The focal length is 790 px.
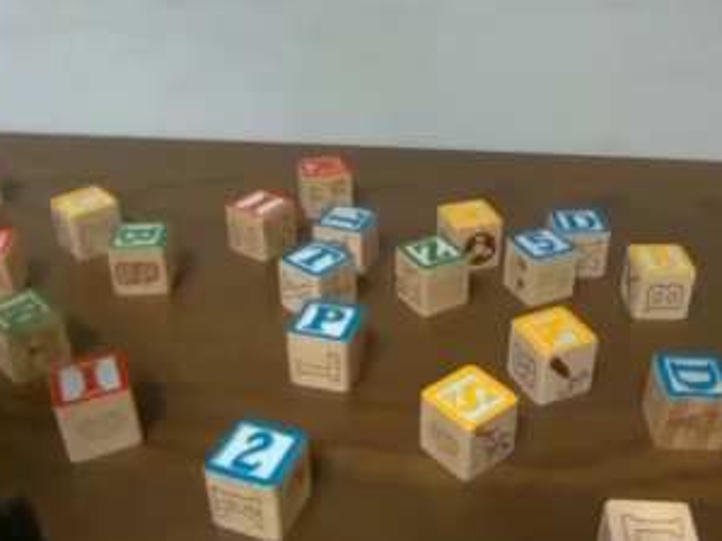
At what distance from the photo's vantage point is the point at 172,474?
1.081 feet

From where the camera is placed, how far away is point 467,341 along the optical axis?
0.40 metres

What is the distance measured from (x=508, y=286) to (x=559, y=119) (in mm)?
197

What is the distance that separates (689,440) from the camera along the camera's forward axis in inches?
12.68

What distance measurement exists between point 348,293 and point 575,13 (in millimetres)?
276

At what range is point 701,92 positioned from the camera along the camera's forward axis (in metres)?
0.55

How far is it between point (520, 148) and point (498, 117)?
0.101 feet

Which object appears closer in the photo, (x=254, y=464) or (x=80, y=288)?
(x=254, y=464)

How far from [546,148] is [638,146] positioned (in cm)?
6.9

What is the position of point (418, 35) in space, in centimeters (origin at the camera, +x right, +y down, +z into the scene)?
(4.3, -16.9, 56.1)

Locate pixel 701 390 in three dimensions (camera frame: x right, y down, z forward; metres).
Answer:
(0.140, 0.049, 0.309)

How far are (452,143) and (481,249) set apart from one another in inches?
7.13

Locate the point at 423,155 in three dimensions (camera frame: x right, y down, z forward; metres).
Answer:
(0.049, -0.088, 0.597)

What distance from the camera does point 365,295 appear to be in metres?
0.44

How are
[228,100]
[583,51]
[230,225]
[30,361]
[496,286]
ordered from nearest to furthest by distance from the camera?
[30,361] → [496,286] → [230,225] → [583,51] → [228,100]

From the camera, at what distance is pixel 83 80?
24.34 inches

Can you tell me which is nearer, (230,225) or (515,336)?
(515,336)

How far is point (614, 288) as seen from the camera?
0.43m

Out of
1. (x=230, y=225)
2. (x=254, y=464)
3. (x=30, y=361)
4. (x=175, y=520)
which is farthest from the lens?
(x=230, y=225)

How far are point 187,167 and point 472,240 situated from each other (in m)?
0.25

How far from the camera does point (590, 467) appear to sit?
32.0 centimetres

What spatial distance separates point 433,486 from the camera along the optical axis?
1.035ft
